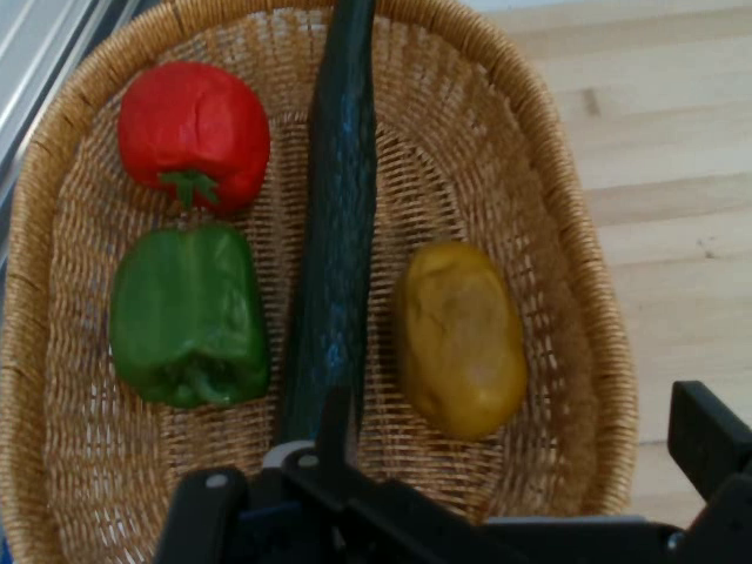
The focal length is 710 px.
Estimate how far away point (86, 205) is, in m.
0.382
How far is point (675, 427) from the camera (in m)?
0.169
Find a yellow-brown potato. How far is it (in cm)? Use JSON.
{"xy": [462, 342], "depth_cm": 30.8}
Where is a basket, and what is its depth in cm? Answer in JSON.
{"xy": [588, 295], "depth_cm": 30.8}
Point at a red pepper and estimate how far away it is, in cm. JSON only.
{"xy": [194, 128], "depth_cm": 35.8}
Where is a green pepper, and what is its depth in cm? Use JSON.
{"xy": [187, 319], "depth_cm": 31.4}
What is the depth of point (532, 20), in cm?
46.1
